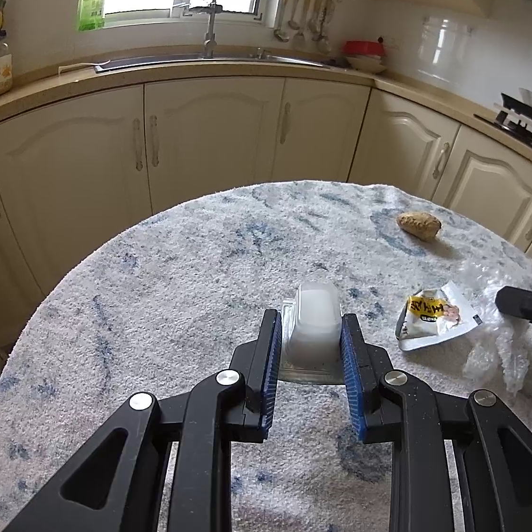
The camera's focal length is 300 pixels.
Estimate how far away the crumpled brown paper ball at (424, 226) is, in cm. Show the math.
Physical span: about 4.4 cm
Endpoints: (400, 213), (438, 234)
Apparent span = sqrt((438 - 400)^2 + (234 - 213)^2) = 43 px
Distance from the camera = focal length * physical span / apparent span = 300 * 4.4 / 43 = 30.7 cm
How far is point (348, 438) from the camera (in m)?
0.133
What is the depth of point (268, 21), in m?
1.144
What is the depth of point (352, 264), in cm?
24.5
